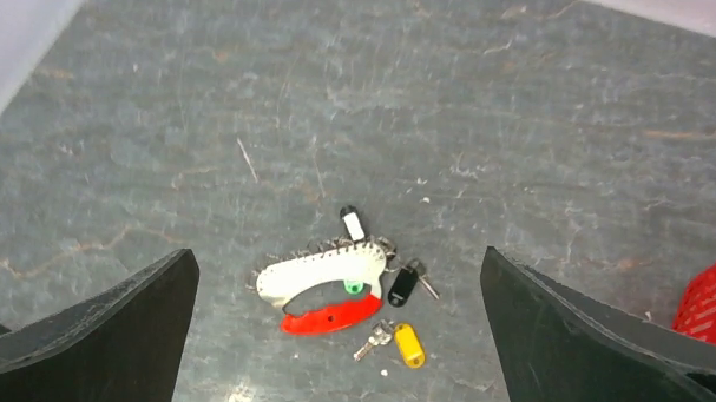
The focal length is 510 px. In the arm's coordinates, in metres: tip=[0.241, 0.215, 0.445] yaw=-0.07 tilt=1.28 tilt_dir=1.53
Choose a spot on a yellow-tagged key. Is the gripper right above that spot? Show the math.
Yellow-tagged key: at (407, 342)
Where the gripper would land: (388, 368)
Error right in the picture ≈ 0.022 m
Error up in the picture ≈ 0.027 m
Picture right, in the arm's axes = (cos(yaw), sin(yaw)) = (cos(-0.07), sin(-0.07)) = (0.998, -0.070)
Picture up, in the arm's axes = (-sin(yaw), cos(yaw)) = (0.070, 0.998)
Move = error right · picture right + error up · picture up = 0.022 · (0.998, -0.070) + 0.027 · (0.070, 0.998) = (0.024, 0.025) m
Target = tip + move = (0.241, 0.215) + (0.024, 0.025) = (0.265, 0.240) m
Length of the move = √(0.024² + 0.025²) = 0.035 m
Lined up (within 0.02 m)? 0.035 ≥ 0.02, so no
